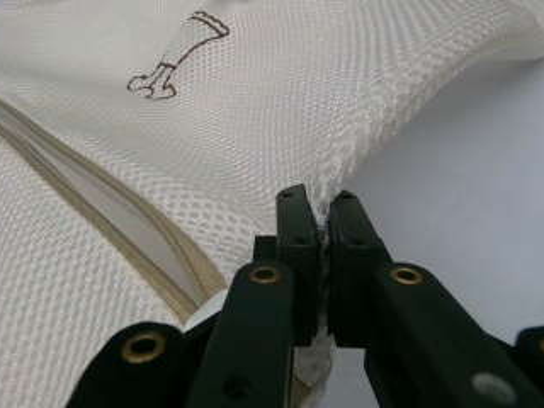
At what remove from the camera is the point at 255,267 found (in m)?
0.074

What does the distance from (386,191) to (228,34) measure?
0.130m

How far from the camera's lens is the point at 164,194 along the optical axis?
0.418 feet

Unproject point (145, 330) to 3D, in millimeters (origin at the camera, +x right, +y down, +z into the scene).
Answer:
(-21, 21, 62)

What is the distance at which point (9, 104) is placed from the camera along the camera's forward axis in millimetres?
204

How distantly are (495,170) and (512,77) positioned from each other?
3.00 inches

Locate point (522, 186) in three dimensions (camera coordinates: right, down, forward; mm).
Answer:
(119, -8, 172)

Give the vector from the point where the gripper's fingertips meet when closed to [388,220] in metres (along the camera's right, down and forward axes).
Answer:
(0.043, 0.001, 0.061)

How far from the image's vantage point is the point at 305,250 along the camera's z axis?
0.078 metres

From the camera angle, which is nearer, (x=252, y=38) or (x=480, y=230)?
(x=480, y=230)

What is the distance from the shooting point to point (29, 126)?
0.190 m

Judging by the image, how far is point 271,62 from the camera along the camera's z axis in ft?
0.646

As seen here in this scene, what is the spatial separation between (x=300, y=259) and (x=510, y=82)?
208 mm

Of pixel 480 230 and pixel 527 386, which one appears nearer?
pixel 527 386

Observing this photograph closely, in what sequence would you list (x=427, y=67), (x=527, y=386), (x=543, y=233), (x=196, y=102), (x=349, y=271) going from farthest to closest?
(x=196, y=102) → (x=543, y=233) → (x=427, y=67) → (x=349, y=271) → (x=527, y=386)

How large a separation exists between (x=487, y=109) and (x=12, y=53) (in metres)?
0.320

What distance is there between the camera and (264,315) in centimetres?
6.1

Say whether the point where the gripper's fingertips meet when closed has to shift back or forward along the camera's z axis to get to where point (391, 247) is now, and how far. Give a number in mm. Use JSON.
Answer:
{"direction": "forward", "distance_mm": 53}

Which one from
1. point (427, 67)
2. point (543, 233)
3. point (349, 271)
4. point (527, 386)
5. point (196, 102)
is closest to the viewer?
point (527, 386)

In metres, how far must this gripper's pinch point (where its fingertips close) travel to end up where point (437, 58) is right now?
0.066

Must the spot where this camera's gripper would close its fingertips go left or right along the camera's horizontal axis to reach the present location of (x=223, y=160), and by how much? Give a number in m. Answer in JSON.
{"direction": "left", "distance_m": 0.034}

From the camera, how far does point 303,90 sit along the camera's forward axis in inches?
6.95

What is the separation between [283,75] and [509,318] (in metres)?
0.148

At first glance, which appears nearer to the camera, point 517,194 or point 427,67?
point 427,67

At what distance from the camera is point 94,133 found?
0.183 meters

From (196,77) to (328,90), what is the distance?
8.5 centimetres

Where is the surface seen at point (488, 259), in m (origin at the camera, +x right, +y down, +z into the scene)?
(0.092, 0.024, 0.154)
